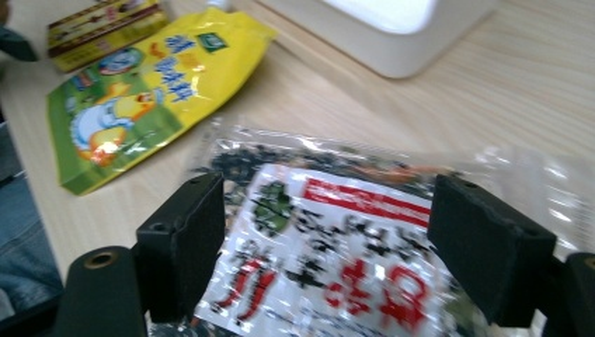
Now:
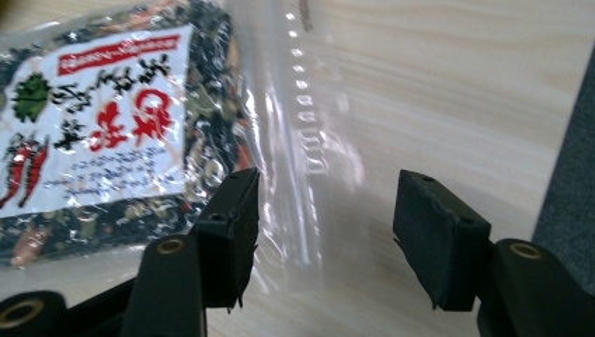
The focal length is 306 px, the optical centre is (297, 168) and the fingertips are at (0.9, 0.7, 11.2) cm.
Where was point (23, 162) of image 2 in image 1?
[249, 273]
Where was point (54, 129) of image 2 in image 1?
[289, 256]
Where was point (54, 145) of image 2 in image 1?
[285, 273]
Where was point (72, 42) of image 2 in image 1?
[323, 169]
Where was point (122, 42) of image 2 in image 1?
[379, 195]
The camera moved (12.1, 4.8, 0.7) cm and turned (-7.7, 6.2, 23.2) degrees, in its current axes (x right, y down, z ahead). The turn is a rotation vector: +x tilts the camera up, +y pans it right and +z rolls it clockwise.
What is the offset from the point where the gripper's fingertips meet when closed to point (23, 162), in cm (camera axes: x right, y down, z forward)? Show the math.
Match in image 1: (249, 273)
Lens distortion: small
Without the rotation = (249, 273) rotated by (7.7, -6.2, -23.2) degrees = (254, 248)
Parallax in x = 254 − 23 = 231 px
Pixels from centre = 254 − 297 = -43 px
Depth = (focal length × move right − pixels from centre × move ahead) / parallax = (306 × 12.1 − (-43) × 0.7) / 231 = (3702.6 − (-30.1)) / 231 = 3732.7 / 231 = 16.2 cm
Right of the camera ≈ -14.7 cm
Down from the camera ≈ -0.3 cm
Offset = (right, down, depth) − fingertips = (-14.7, -0.3, 16.2) − (0.9, 0.7, 11.2) = (-15.6, -1.0, 5.0) cm
If I closed now, would that point be between the fingertips? no
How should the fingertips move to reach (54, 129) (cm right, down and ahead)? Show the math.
Match in image 1: (289, 256)
Lens distortion: small
Without the rotation = (289, 256) rotated by (7.7, -6.2, -23.2) degrees = (284, 217)
Parallax in x = 284 − 54 = 230 px
Pixels from centre = 284 − 297 = -13 px
Depth = (focal length × move right − pixels from centre × move ahead) / parallax = (306 × 12.1 − (-13) × 0.7) / 230 = (3702.6 − (-9.1)) / 230 = 3711.7 / 230 = 16.1 cm
Right of the camera = (x − centre x) × depth / focal length = (54 − 297) × 16.1 / 306 = -12.8 cm
Down from the camera = (y − centre y) × depth / focal length = (129 − 168) × 16.1 / 306 = -2.1 cm
Offset = (right, down, depth) − fingertips = (-12.8, -2.1, 16.1) − (0.9, 0.7, 11.2) = (-13.7, -2.8, 4.9) cm
If I closed now, would that point be between the fingertips? no
